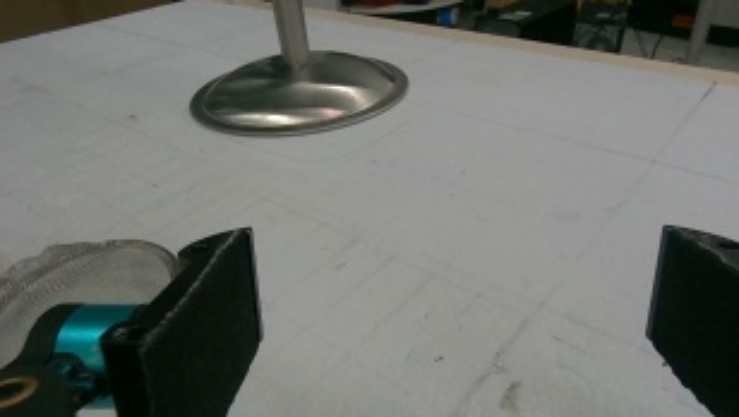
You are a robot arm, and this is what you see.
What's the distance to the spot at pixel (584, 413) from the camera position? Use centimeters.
13.9 centimeters
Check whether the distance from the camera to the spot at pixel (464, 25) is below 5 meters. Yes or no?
yes
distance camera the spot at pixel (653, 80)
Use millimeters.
341 millimeters
